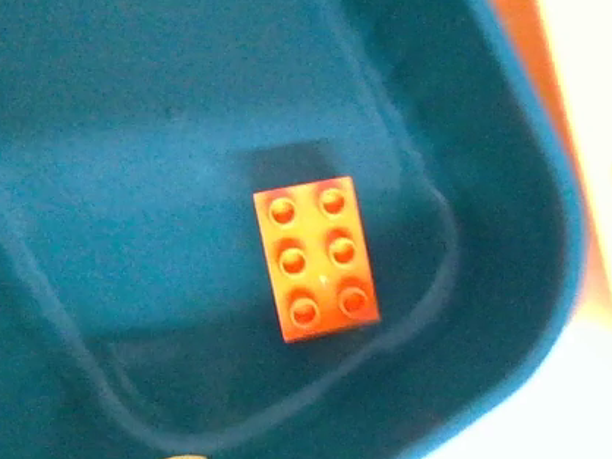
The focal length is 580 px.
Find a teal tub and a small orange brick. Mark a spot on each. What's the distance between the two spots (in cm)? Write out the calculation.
Teal tub: pixel (117, 78), depth ≈ 18.9 cm
Small orange brick: pixel (309, 222), depth ≈ 18.3 cm
Offset in the image plane ≈ 8.0 cm
Depth offset = 18.9 − 18.3 = 0.6 cm
Straight-line distance = √(offset in the image plane² + depth offset²) = √(8.0² + 0.6²) = 8.0 cm
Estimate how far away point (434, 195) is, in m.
0.206
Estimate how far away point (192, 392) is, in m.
0.195
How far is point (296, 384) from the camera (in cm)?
20.1
